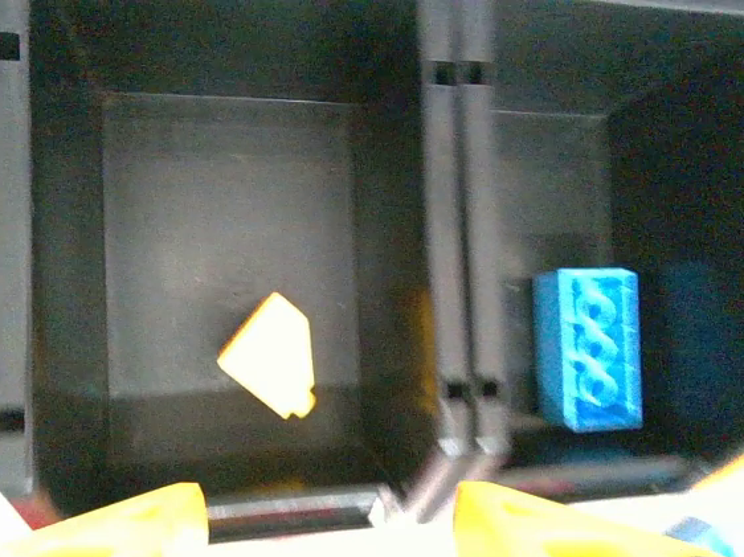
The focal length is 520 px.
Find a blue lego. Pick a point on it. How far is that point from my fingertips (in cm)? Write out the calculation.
Where the fingertips would meet: at (329, 510), depth ≈ 9.4 cm
Blue lego: at (587, 307), depth ≈ 21.6 cm
Forward = object depth − fingertip depth = 21.6 − 9.4 = 12.2 cm
Right of the fingertips ≈ 10.9 cm
Down from the fingertips ≈ -3.9 cm
Total distance = √(forward² + right² + down²) = √(12.2² + 10.9² + (-3.9)²) = 16.8 cm
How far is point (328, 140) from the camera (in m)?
0.215
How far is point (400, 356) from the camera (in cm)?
16.9
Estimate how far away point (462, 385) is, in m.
0.144
